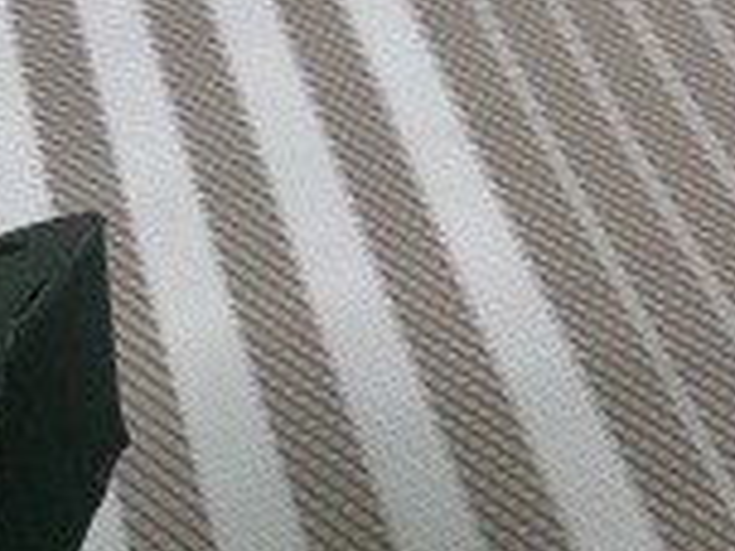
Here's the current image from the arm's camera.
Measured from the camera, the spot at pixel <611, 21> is 191 mm away.
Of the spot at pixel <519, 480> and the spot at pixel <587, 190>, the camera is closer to the spot at pixel <519, 480>.
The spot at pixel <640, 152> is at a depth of 176 mm.
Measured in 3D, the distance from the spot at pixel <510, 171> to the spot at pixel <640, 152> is 23 mm.
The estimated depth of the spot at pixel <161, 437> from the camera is 147 mm.
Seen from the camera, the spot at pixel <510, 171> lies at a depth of 173 mm.
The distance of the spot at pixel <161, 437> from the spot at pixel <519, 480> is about 51 mm.
